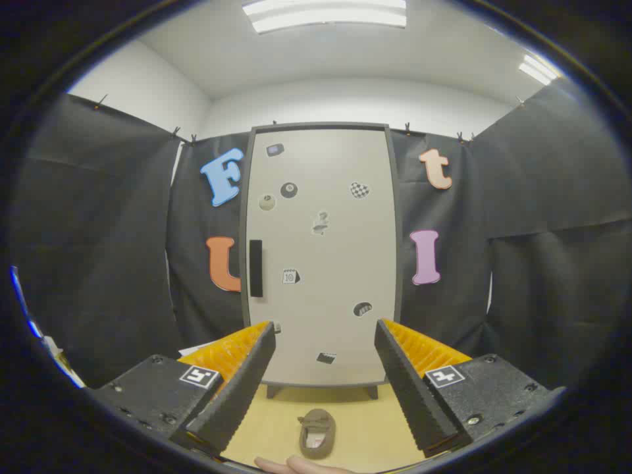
Compute the depth of the dark vertical handle at (255, 268) in camera coordinates. Reply in plain English. The distance between the camera and the dark vertical handle at (255, 268) comes out to 18.6 inches.
Measure the spot at pixel (224, 250) to the dark vertical handle at (255, 268), straight line. Reply in plain English. The spot at pixel (224, 250) and the dark vertical handle at (255, 268) sit about 23.5 inches from each other.
In this picture, how far from the camera is the shoe cabinet at (322, 257)? Reply in plain English. Looking through the camera, the shoe cabinet at (322, 257) is about 19.2 inches away.
i need the depth for the spot at pixel (360, 187)
Reply in plain English. The spot at pixel (360, 187) sits 19.6 inches from the camera.
Estimate the real-world distance between the shoe cabinet at (322, 257) and the spot at pixel (360, 187). Reply in plain English. In the real scene, the shoe cabinet at (322, 257) and the spot at pixel (360, 187) are separated by 8.3 inches, point to point.
Depth estimate for the spot at pixel (224, 250), please. Reply in plain English. The range from the camera to the spot at pixel (224, 250) is 38.7 inches.
Judge whether the spot at pixel (231, 222) lies more than 60 inches away from the camera. (Y/N) N
